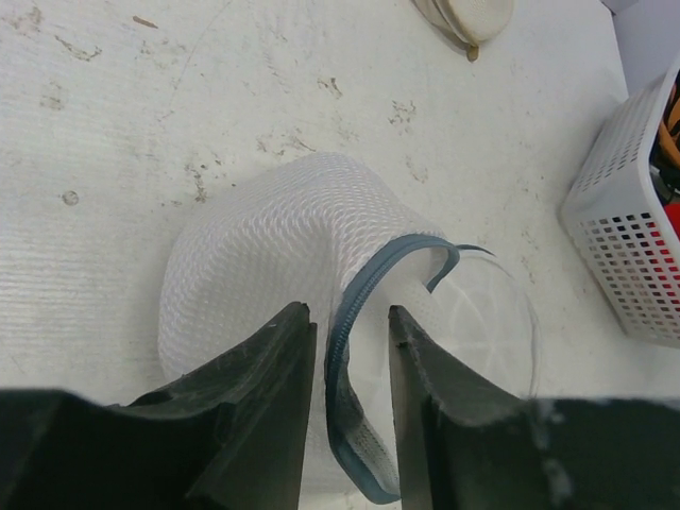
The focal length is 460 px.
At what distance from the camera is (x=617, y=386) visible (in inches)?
19.03

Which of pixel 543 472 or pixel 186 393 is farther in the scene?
pixel 186 393

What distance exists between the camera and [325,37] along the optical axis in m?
0.336

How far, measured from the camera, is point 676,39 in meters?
0.712

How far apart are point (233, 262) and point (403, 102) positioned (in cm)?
25.4

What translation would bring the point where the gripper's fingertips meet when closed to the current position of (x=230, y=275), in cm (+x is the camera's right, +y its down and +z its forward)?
(-4.3, -1.1, 2.3)

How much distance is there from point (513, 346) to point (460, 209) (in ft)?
0.408

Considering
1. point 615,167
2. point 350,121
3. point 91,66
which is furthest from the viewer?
point 615,167

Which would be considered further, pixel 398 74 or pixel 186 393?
pixel 398 74

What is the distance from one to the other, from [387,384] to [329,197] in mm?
172

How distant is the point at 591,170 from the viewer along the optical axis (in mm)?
490

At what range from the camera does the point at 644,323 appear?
1.580ft

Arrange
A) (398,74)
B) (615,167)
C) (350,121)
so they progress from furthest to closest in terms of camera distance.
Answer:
(615,167)
(398,74)
(350,121)

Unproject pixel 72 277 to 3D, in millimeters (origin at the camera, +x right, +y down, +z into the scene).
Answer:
(-119, 10, 210)

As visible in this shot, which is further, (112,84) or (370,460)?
(112,84)

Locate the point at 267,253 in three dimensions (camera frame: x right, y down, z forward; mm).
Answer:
(-25, -1, 163)

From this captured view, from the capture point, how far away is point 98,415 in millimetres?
41

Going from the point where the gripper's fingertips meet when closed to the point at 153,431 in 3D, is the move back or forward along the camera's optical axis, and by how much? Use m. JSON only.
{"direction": "back", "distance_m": 0.104}

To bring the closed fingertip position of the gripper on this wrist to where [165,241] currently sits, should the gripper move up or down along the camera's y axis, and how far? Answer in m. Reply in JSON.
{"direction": "up", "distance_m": 0.025}

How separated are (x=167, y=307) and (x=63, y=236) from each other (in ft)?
0.224

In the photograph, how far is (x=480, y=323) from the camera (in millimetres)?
354

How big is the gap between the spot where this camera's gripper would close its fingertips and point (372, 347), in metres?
0.150

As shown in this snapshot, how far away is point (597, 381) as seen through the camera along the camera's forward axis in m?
0.459

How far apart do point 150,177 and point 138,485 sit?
215 millimetres

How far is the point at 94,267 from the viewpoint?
0.709ft

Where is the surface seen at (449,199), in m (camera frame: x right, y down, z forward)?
(0.092, -0.046, 0.380)

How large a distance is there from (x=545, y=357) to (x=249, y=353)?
385mm
